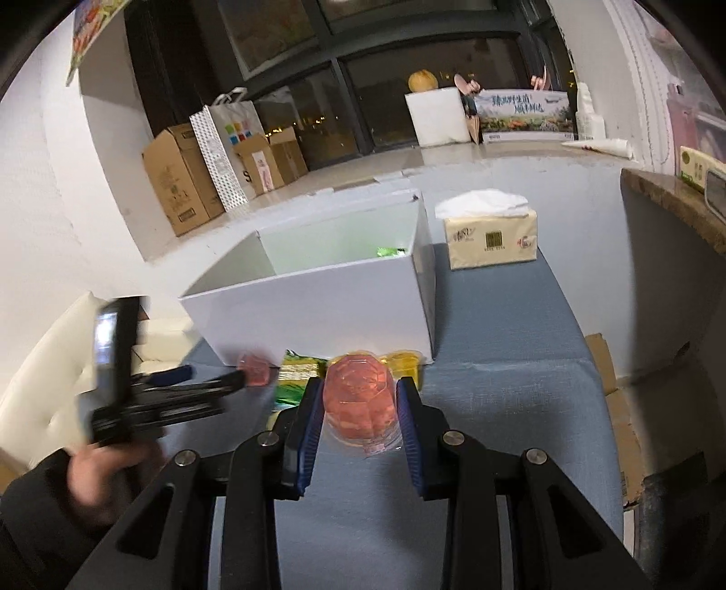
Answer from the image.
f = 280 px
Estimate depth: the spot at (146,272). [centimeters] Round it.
About 81 centimeters.
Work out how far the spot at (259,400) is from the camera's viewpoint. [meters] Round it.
About 0.29 meters.
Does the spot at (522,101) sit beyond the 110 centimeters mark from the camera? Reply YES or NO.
NO.
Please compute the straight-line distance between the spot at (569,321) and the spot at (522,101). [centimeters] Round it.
About 67 centimeters.
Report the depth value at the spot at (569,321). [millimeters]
About 243 millimeters.
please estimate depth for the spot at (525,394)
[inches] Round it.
About 8 inches.
